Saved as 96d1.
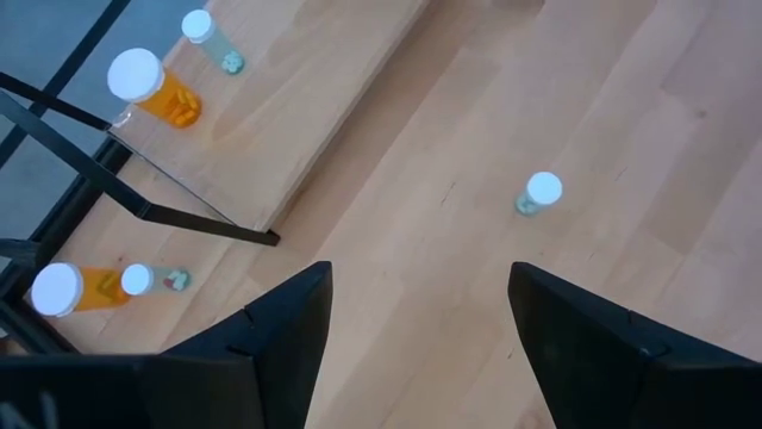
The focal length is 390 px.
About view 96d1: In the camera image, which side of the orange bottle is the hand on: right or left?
right
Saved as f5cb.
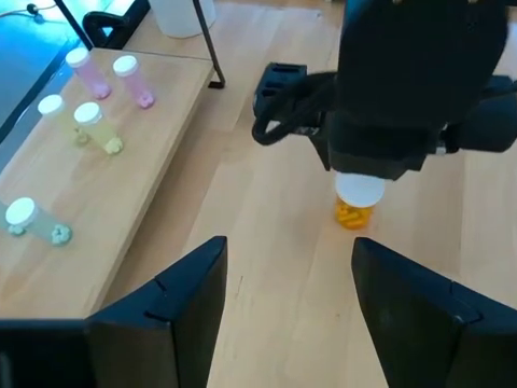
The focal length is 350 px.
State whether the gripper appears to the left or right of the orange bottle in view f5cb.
left
